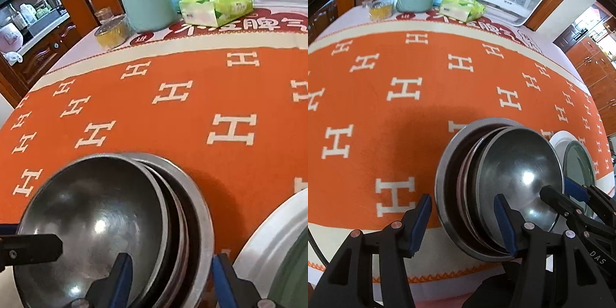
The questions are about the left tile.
Query: Please determine how far apart the white plate near 254,264 and pixel 42,22 are. Give it in centimetres.
Result: 185.6
Query: depth from camera for pixel 140,61
Give it in centimetres.
Result: 40.8
Query: What's the distance from my viewpoint to the white plate near 254,264 (centimetres)?
Result: 12.8
Query: Say how far pixel 140,61 is from pixel 142,202. Give it in centimetres.
Result: 33.2
Query: What is the distance between pixel 260,169 and pixel 212,39, measured point to point (centimetres)?
Result: 29.7
Query: Depth to pixel 223,95, please. Give it in centimetres.
Result: 27.0
